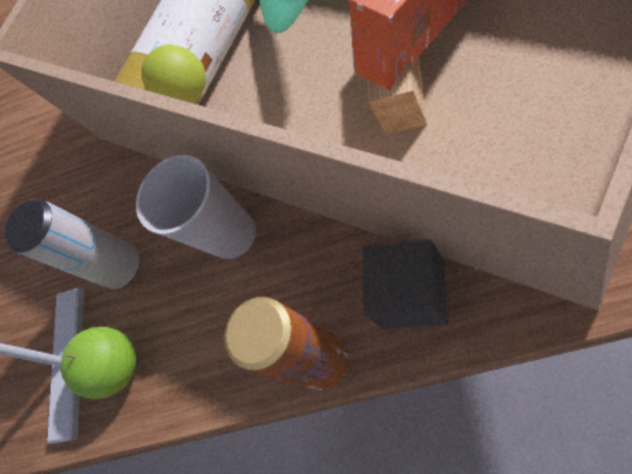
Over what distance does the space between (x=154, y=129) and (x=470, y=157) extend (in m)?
0.301

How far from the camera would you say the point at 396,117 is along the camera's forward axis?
0.575 m

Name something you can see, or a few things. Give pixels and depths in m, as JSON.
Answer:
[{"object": "block", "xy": [404, 285], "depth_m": 0.481}, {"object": "can", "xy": [285, 345], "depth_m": 0.423}]

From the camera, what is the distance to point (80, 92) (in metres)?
0.574

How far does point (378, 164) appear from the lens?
40.0cm

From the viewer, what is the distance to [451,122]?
579mm

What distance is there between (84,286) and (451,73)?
1.515ft

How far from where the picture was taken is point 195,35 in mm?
655

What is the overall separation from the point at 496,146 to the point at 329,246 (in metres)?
0.186

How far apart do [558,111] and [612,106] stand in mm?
45

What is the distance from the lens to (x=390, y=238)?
0.562m

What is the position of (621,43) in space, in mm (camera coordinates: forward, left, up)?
(540, -283, 180)

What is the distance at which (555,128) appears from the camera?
536 millimetres

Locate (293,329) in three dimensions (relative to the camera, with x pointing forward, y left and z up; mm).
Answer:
(431, 16, -66)

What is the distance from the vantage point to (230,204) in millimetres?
569
